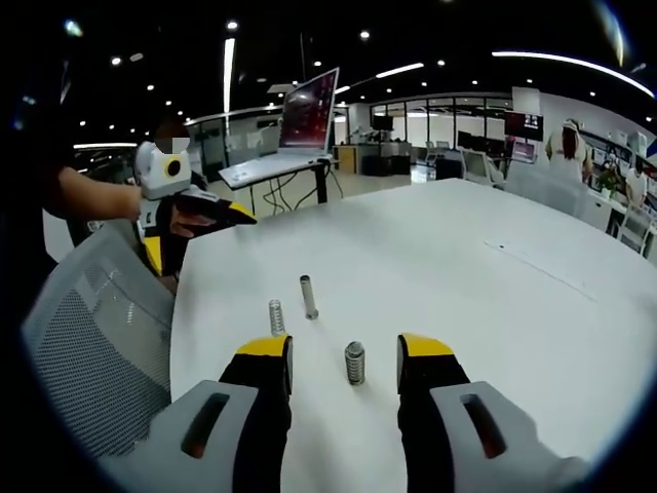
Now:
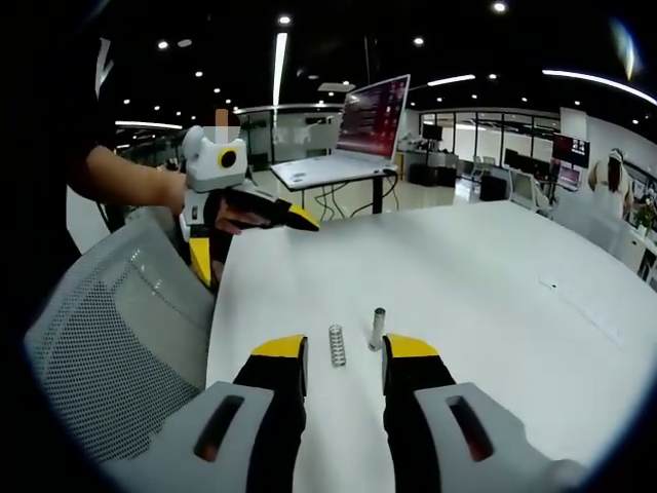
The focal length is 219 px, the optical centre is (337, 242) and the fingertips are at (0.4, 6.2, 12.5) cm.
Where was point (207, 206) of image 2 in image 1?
[159, 211]
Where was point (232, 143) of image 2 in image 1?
[179, 153]
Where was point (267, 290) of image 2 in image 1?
[220, 282]
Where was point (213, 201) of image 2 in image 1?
[165, 208]
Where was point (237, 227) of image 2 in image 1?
[189, 230]
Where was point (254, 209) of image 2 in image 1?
[201, 211]
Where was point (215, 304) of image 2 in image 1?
[174, 301]
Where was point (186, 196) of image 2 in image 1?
[141, 205]
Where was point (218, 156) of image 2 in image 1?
[165, 166]
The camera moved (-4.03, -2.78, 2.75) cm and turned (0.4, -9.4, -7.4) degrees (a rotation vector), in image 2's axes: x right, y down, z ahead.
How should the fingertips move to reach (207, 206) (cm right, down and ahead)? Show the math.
In image 1: (159, 211)
Lens distortion: too large to triangulate
Depth by eye ≈ 22.1 cm
Right of the camera ≈ -15.1 cm
Down from the camera ≈ -4.2 cm
Offset = (right, down, depth) − fingertips = (-15.1, -4.2, 22.1) − (0.4, 6.2, 12.5) = (-15.5, -10.4, 9.6) cm
Between the fingers? no
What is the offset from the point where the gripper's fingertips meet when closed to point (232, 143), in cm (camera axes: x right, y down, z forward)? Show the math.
In image 1: (179, 153)
Lens distortion: too large to triangulate
Depth by eye ≈ 20.4 cm
Right of the camera ≈ -11.6 cm
Down from the camera ≈ -11.0 cm
Offset = (right, down, depth) − fingertips = (-11.6, -11.0, 20.4) − (0.4, 6.2, 12.5) = (-12.0, -17.2, 7.9) cm
Between the fingers? no
